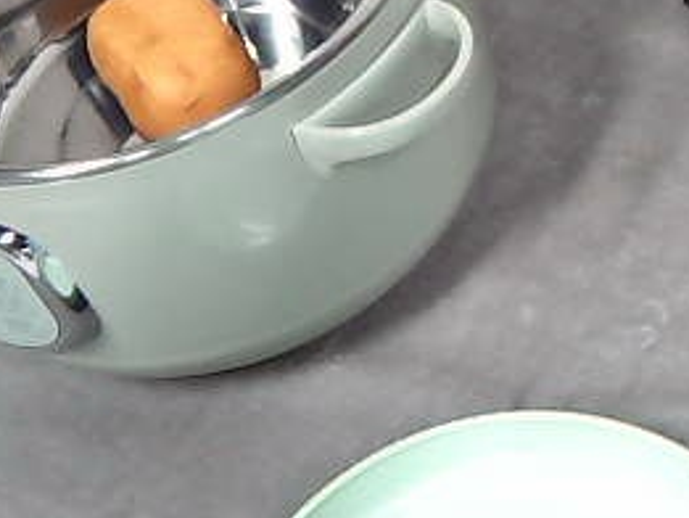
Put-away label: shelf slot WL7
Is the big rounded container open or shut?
It is open at the top.
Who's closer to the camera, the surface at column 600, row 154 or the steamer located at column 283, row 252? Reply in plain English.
Measured from the camera, the closer of the surface at column 600, row 154 and the steamer located at column 283, row 252 is the steamer located at column 283, row 252.
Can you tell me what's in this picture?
A pale green pot-like appliance with a shiny metal interior holds a rounded orange-brown item, and part of a light green dish shows nearby on a grey surface.
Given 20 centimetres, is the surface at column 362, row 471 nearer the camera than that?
no
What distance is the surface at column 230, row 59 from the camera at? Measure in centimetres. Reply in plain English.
Measured from the camera, the surface at column 230, row 59 is 47.1 centimetres away.
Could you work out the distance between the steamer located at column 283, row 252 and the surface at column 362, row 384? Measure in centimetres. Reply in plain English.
The actual distance between the steamer located at column 283, row 252 and the surface at column 362, row 384 is close to 7.7 centimetres.
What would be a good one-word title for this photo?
Kitchenware
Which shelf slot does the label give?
Slot WL7
